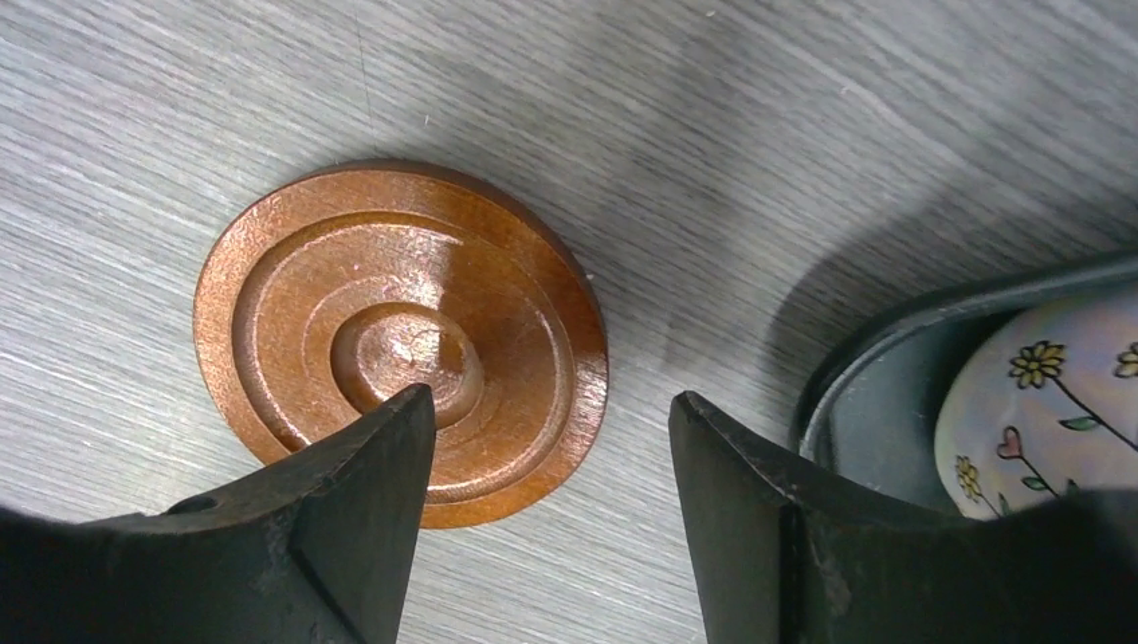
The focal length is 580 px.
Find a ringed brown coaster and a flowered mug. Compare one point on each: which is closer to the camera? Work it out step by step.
Ringed brown coaster: pixel (389, 281), depth ≈ 14.3 cm
Flowered mug: pixel (1036, 423), depth ≈ 12.2 cm
Depths: 12.2 < 14.3
Answer: flowered mug
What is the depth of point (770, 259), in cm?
14.4
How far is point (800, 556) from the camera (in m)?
0.069
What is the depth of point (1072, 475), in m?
0.112
